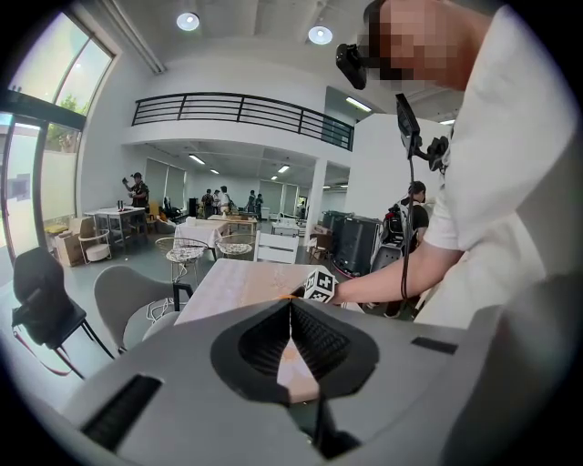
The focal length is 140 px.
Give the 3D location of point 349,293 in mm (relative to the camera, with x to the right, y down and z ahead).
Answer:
(167, 177, 358)

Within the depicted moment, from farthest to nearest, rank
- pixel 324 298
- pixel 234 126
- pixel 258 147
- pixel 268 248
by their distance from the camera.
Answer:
pixel 258 147 > pixel 234 126 > pixel 268 248 > pixel 324 298

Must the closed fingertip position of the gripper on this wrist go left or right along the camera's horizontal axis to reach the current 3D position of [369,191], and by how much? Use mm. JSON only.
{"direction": "right", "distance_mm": 1816}

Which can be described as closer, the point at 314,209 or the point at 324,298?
the point at 324,298

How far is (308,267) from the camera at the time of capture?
0.903 meters

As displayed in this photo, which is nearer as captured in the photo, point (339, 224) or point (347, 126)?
point (339, 224)

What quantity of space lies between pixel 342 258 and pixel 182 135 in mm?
4401

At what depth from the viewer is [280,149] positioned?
2949mm

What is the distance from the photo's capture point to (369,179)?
2.864 metres

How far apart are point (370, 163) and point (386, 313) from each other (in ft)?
10.270

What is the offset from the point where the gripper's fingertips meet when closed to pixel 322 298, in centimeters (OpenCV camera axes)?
(8.1, 13.4, 24.7)

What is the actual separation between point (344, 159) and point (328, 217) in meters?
1.800

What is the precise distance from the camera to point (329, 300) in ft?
1.259

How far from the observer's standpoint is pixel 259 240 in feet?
3.832

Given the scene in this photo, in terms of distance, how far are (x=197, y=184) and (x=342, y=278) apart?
6.704 meters

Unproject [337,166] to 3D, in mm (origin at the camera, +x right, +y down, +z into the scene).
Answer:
(1325, -1901, 3591)

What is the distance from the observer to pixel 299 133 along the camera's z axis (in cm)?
297.8

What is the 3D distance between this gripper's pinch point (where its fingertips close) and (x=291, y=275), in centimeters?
68.0

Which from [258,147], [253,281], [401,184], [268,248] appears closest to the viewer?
[253,281]

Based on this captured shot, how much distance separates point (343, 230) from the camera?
258.8cm

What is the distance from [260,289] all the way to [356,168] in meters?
3.832

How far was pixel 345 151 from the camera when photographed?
11.027ft

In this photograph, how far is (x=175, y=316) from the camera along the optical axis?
23.39 inches

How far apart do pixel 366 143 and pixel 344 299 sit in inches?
154.45

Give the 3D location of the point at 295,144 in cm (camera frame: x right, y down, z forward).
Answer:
(10.6, -211.8, 295.5)

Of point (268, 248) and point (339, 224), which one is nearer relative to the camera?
point (268, 248)

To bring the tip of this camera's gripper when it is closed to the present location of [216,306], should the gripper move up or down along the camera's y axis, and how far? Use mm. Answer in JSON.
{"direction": "down", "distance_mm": 219}
